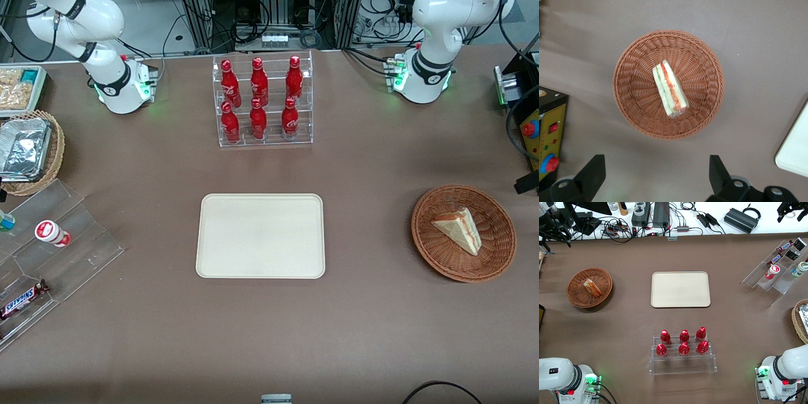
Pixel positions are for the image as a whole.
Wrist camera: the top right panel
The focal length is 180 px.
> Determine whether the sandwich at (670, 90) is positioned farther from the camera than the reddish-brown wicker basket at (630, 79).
no
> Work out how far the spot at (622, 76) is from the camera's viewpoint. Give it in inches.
Close to 18.8 in.
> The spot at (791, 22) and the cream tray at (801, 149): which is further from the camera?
Looks like the cream tray at (801, 149).
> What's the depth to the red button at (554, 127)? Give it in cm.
The camera is 50.3 cm from the red button at (554, 127).
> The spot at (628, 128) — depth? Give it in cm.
Estimated at 56.3 cm.
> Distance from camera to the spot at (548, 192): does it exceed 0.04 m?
yes
